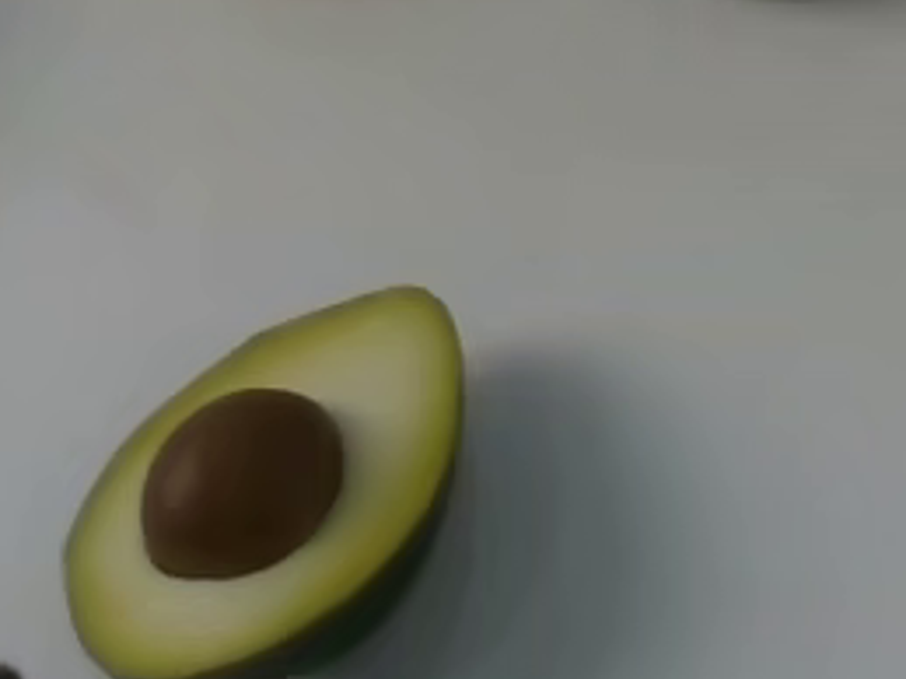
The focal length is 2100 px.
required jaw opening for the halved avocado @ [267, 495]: 0.083 metres
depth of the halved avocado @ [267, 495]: 0.373 metres
